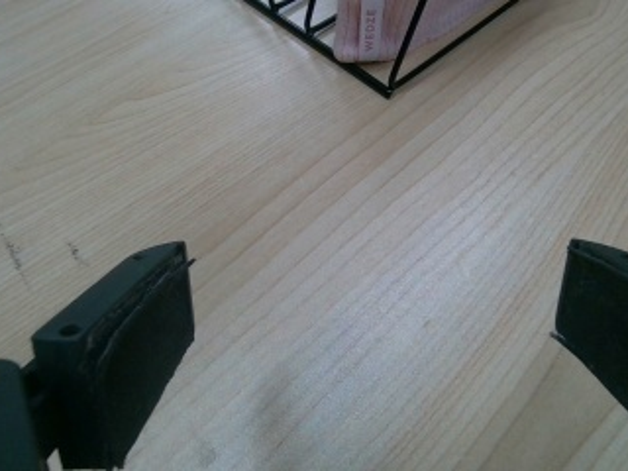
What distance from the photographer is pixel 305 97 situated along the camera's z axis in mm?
215

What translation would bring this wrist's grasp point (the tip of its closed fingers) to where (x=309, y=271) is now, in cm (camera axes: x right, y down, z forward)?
(-1.5, 0.7, 5.6)

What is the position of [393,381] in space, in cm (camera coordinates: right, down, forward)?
(2.7, 5.0, 14.6)

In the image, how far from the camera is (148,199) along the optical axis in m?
0.193

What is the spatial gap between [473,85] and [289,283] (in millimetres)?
137

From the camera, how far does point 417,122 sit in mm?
201

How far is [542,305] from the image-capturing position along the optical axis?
0.503 feet

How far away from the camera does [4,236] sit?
0.190m

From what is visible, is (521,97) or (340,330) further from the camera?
(521,97)

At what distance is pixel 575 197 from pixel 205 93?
183 millimetres

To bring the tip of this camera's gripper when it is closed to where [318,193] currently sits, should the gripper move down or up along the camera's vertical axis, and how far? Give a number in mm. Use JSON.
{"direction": "up", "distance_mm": 26}

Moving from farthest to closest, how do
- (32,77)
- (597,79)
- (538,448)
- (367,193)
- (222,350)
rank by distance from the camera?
(32,77) → (597,79) → (367,193) → (222,350) → (538,448)

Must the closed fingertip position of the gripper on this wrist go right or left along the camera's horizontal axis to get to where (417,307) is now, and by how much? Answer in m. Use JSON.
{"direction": "right", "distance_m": 0.025}

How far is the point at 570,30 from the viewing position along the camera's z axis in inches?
8.84

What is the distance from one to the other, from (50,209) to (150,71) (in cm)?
9.2

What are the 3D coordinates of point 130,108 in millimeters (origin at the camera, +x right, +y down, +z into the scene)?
(-94, -65, 222)

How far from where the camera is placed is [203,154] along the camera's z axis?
203 millimetres

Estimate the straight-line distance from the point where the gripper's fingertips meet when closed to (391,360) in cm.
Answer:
5.3

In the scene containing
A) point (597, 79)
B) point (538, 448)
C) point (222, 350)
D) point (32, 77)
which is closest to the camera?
point (538, 448)

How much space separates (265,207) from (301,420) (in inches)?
3.45

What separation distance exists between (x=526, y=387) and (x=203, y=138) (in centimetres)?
17.3

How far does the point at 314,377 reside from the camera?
0.489 ft

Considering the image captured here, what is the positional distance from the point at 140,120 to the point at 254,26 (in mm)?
88

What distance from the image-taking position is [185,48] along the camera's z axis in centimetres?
24.3

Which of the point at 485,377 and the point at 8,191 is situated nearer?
the point at 485,377

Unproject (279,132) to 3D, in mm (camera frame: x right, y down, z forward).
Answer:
(-16, -50, 206)

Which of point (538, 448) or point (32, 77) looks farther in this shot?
point (32, 77)
